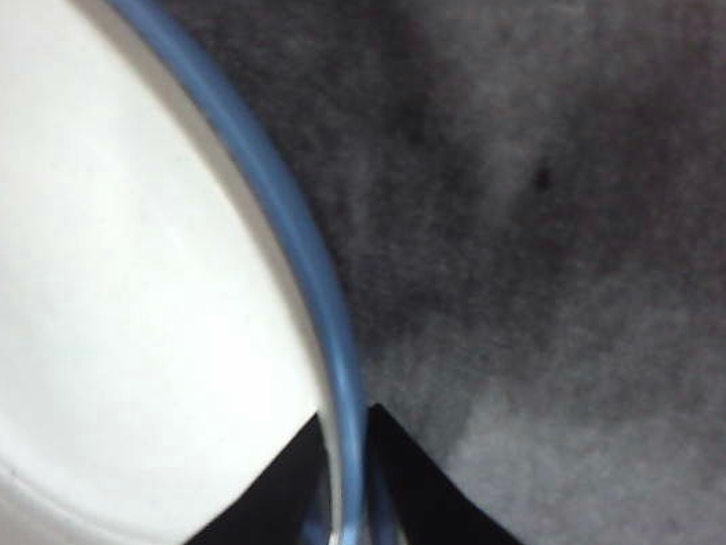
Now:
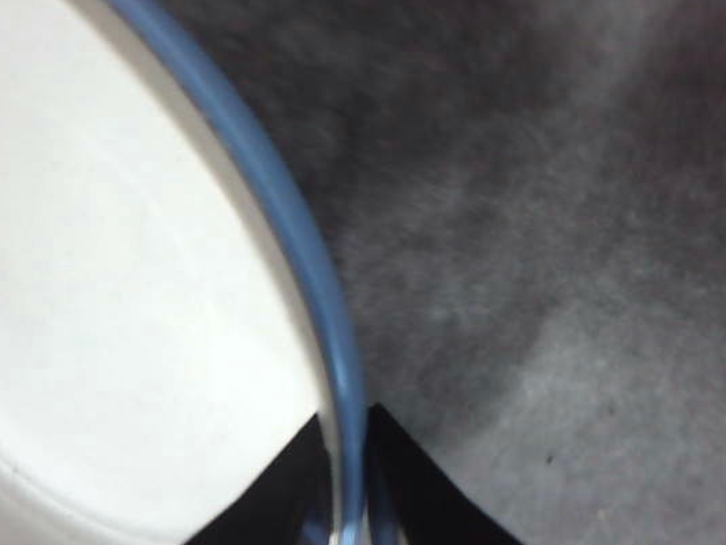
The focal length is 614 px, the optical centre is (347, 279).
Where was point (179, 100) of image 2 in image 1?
moved
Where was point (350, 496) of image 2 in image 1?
moved
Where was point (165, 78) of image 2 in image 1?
moved
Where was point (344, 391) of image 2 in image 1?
moved
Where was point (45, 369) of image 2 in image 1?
out of view
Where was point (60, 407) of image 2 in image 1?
out of view
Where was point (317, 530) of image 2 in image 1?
on the gripper
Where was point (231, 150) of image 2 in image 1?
moved
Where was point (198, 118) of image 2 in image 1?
moved
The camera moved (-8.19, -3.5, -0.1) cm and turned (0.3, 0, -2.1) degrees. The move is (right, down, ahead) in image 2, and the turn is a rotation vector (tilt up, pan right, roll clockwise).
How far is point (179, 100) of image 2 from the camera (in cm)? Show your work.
In image 1: it moved, so can't triangulate
Depth by eye ≈ 10.0 cm
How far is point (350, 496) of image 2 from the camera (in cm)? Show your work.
In image 1: it moved, so can't triangulate
Depth by eye ≈ 11.3 cm
